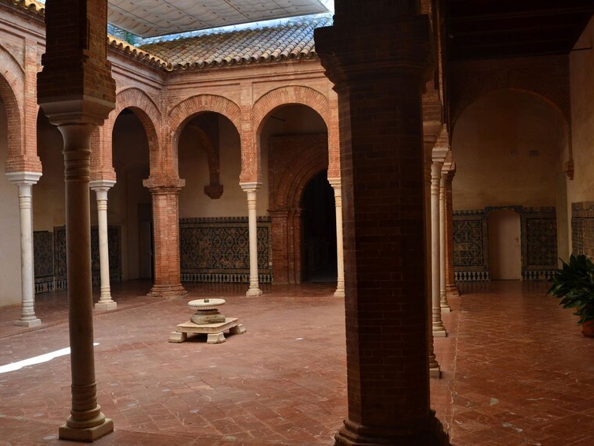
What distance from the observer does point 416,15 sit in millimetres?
4183

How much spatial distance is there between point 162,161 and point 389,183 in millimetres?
13040

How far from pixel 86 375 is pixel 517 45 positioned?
40.8 ft

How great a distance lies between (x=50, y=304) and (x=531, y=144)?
1318cm

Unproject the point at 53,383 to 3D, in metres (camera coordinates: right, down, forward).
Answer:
(-2.91, 1.92, 7.63)

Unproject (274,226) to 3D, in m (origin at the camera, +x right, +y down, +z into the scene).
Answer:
(-0.68, 0.09, 18.96)

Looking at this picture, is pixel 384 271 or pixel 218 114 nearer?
pixel 384 271

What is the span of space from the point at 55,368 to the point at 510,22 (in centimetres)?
1069

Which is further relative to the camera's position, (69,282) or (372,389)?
(69,282)

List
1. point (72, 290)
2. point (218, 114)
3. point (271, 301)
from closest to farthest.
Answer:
point (72, 290), point (271, 301), point (218, 114)

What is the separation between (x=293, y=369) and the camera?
7818 mm

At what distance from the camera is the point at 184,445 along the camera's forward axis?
517cm

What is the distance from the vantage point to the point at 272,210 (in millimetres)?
18973

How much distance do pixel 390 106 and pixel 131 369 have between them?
5.54m

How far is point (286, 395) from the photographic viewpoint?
6.60 m

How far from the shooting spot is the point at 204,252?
66.2 feet

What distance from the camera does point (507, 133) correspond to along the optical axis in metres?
17.5

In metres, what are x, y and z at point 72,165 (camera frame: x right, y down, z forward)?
(-1.96, -0.50, 5.55)

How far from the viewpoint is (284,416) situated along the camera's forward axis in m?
5.89

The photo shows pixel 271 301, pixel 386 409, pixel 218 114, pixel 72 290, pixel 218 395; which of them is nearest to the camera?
pixel 386 409

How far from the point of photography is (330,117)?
1542 centimetres

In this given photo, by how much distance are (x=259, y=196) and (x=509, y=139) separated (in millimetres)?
7559
